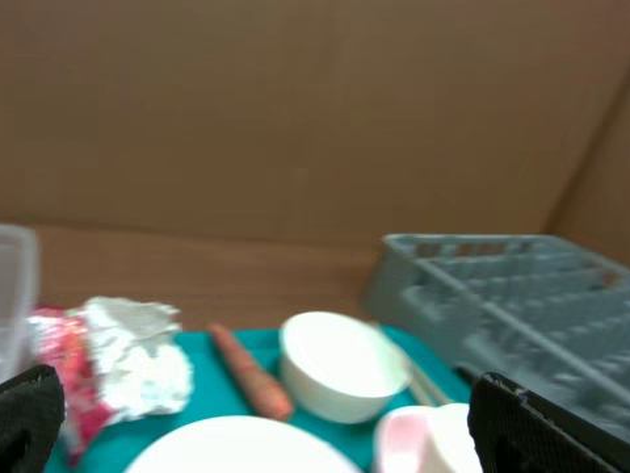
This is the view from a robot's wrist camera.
Operator: After going 600 millimeters forward, am I still short of the bowl seen at x=343, y=373?
Robot: No.
Operator: Is the tool tip left of the bowl seen at x=343, y=373?
Robot: Yes.
